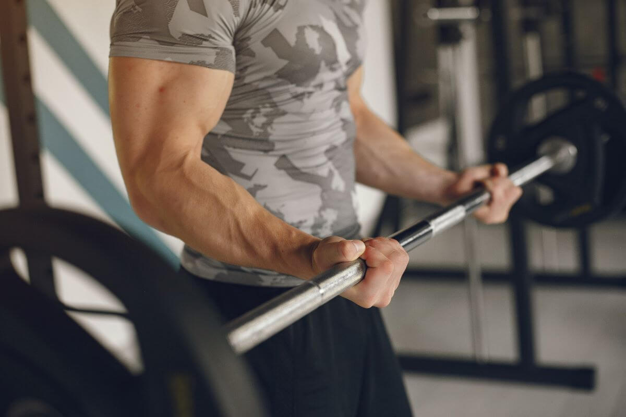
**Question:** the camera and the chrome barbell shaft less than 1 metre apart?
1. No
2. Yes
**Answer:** 1

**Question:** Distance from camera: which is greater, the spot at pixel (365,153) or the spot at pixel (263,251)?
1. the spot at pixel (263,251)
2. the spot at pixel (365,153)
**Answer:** 2

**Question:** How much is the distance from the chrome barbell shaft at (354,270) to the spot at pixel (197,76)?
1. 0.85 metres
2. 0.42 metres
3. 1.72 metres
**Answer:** 2

